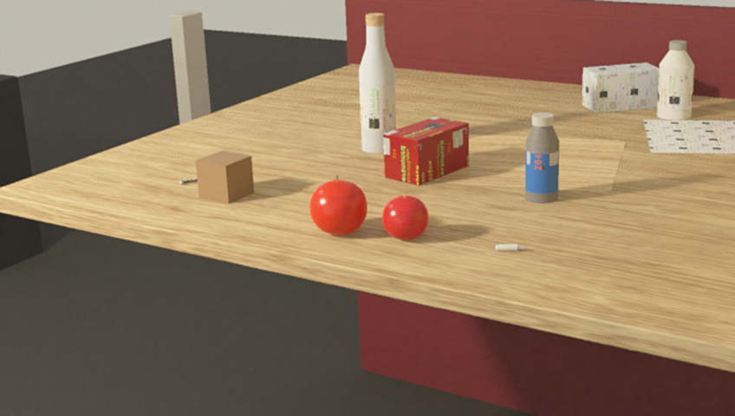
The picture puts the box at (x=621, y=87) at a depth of 2.06 metres.
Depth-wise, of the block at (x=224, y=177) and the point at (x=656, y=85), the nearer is the block at (x=224, y=177).
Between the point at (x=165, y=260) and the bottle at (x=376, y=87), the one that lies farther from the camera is the point at (x=165, y=260).
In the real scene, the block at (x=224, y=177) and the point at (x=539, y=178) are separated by 0.46 metres, point to point.
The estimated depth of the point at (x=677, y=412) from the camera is 2.40 metres.
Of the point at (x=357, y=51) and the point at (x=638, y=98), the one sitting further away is the point at (x=357, y=51).
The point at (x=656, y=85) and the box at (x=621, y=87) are 0.07 metres apart.
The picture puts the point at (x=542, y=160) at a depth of 1.57 metres.
